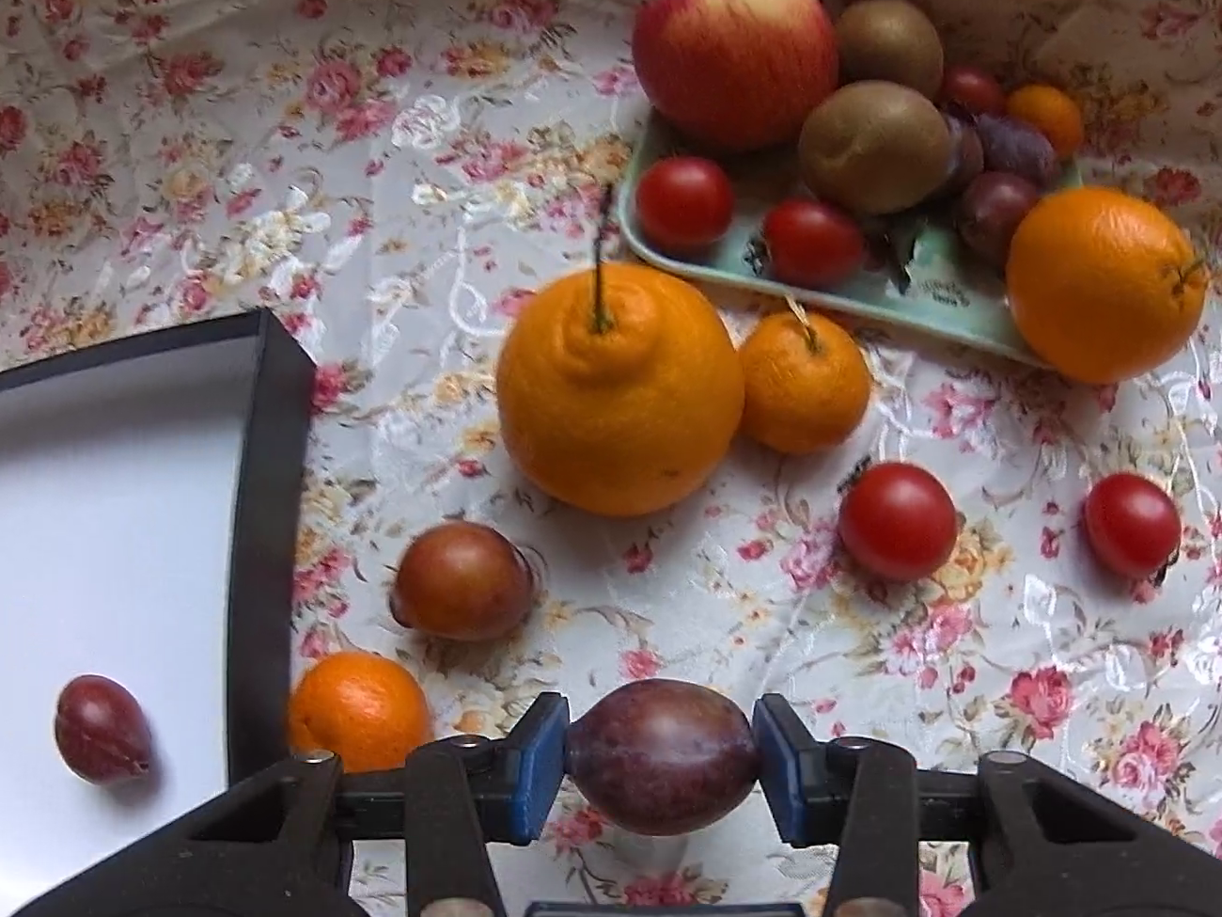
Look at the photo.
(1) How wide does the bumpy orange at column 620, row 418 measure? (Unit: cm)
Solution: 6.4
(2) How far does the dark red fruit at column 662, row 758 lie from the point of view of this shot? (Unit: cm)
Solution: 12.4
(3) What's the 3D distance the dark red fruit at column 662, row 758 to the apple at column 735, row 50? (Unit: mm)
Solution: 208
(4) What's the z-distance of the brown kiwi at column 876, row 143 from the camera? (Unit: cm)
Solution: 18.3
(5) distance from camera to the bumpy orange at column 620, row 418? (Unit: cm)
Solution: 16.0
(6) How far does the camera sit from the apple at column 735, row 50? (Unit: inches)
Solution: 7.3
